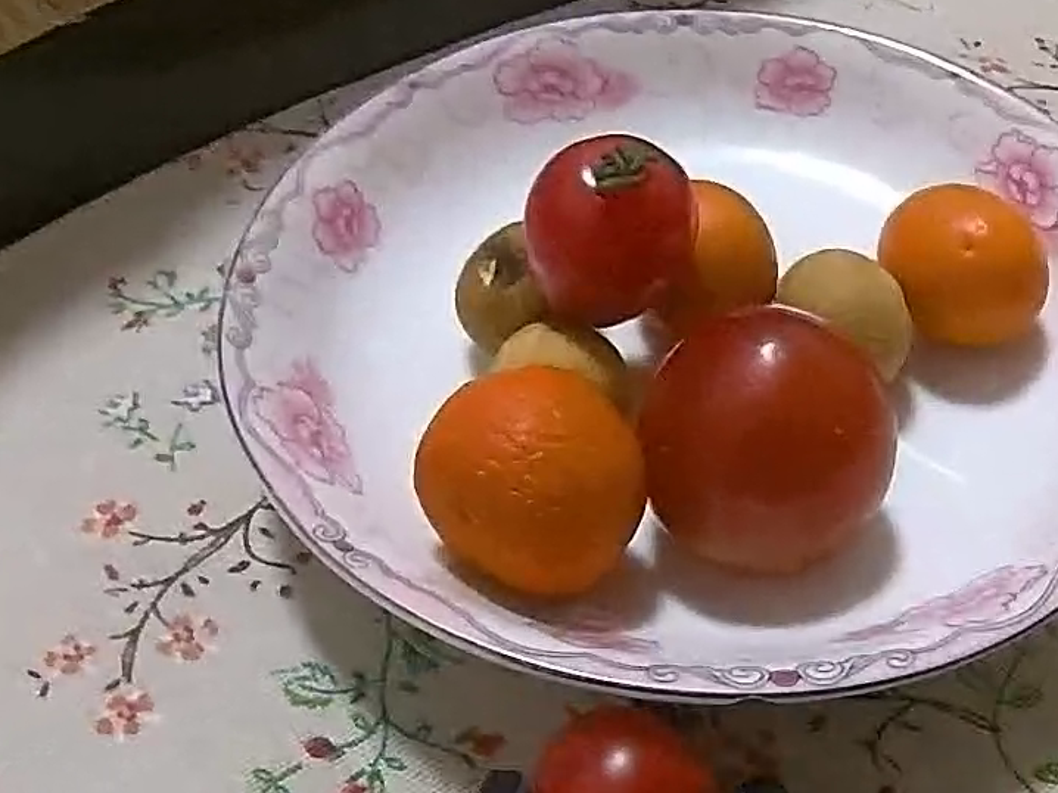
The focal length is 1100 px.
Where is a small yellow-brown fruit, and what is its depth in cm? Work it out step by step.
Location: (834, 283)
Edge pixels: (799, 261), (911, 344)
Size in pixels = √((911 − 799)² + (344 − 261)²) = 139 px
Real size ≈ 2.5 cm
Distance from the camera = focal length × real size ÷ size in pixels = 1100 × 2.5 ÷ 139 = 19.8 cm
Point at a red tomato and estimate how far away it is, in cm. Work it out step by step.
Location: (769, 429)
Edge pixels: (674, 537), (852, 347)
Size in pixels = √((852 − 674)² + (537 − 347)²) = 260 px
Real size ≈ 4.0 cm
Distance from the camera = focal length × real size ÷ size in pixels = 1100 × 4.0 ÷ 260 = 16.9 cm
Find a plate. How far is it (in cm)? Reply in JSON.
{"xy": [1039, 456], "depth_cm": 19.0}
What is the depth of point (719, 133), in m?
0.24
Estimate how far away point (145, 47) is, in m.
0.23
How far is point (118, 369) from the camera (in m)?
0.22
